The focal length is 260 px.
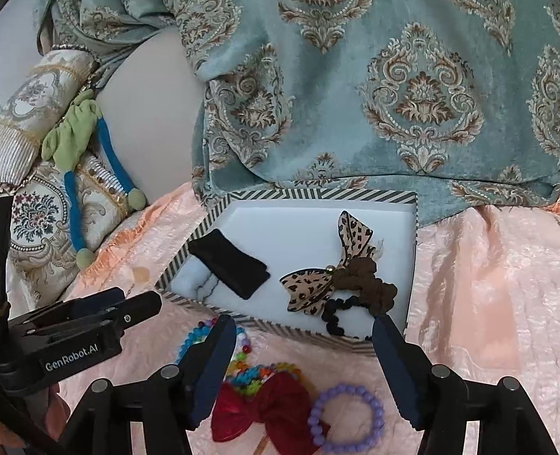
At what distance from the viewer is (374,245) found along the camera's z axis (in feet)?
1.035

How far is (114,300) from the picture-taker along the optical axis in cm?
19.4

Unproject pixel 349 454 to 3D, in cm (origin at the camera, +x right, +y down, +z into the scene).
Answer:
(5.1, 17.7, 13.8)

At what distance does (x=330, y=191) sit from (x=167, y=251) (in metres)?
0.321

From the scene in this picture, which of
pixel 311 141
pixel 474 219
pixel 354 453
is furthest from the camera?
pixel 311 141

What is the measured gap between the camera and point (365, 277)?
24.5 cm

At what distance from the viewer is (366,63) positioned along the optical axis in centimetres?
34.9

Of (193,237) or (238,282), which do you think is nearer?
(238,282)

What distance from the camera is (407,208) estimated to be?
33.5cm

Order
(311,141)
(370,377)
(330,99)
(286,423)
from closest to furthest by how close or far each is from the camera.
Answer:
(286,423)
(370,377)
(330,99)
(311,141)

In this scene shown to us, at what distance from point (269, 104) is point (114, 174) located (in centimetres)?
62.4

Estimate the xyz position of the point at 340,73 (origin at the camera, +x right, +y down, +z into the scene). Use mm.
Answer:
(96, -265, 375)

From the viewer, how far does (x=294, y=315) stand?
0.272 m

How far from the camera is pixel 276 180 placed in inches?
19.21

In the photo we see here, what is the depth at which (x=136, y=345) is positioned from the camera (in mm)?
293

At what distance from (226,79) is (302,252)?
13.91 inches

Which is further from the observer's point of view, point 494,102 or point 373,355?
point 494,102

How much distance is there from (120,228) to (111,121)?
365 millimetres

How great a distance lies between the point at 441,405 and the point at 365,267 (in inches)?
8.47

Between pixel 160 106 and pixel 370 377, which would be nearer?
pixel 370 377

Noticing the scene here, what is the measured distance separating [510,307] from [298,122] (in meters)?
0.423

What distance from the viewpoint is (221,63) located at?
0.409m

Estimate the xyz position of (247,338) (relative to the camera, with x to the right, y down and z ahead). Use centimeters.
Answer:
(-3.7, 12.1, 26.5)
